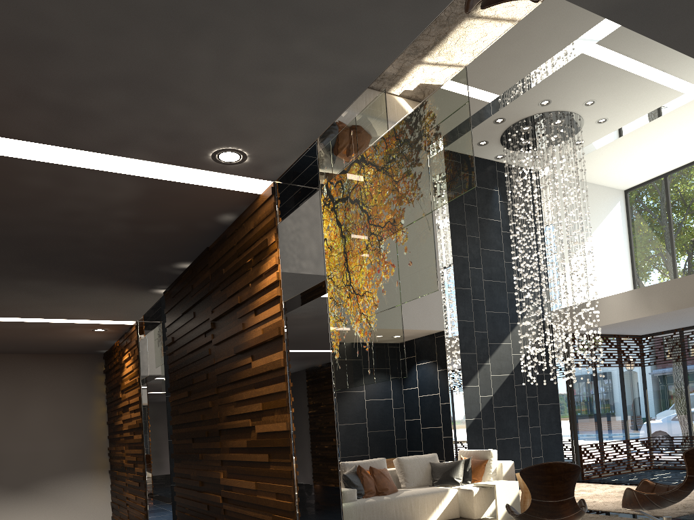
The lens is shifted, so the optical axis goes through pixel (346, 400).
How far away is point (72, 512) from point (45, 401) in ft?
5.88

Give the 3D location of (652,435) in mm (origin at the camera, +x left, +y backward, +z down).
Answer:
(-6348, -12150, 723)

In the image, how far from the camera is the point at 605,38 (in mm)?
7324

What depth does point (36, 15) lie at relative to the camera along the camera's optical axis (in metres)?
2.02

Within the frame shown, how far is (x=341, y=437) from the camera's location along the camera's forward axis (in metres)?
10.0

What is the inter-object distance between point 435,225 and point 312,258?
6734 mm

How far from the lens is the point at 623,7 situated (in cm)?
218

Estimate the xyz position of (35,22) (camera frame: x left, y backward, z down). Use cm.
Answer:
(109, -205, -133)

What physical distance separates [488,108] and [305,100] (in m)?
7.21

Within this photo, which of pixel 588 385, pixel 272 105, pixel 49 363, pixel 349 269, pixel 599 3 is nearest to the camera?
pixel 599 3

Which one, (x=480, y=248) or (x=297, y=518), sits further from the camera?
(x=480, y=248)

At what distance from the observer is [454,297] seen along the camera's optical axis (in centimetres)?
985

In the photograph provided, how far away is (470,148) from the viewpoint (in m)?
3.78

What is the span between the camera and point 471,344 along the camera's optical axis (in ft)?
32.7

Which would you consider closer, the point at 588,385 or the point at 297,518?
the point at 297,518

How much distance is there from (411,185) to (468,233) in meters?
6.15

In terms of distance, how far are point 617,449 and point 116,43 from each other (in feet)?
37.6

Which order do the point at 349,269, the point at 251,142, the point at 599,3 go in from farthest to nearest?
1. the point at 349,269
2. the point at 251,142
3. the point at 599,3

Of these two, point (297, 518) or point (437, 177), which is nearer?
point (297, 518)

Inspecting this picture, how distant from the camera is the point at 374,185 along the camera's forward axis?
15.6 ft

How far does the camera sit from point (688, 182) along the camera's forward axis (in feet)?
37.2

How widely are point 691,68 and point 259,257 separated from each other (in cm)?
784

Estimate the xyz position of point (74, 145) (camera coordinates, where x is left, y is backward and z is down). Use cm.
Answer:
(135, -291, -127)
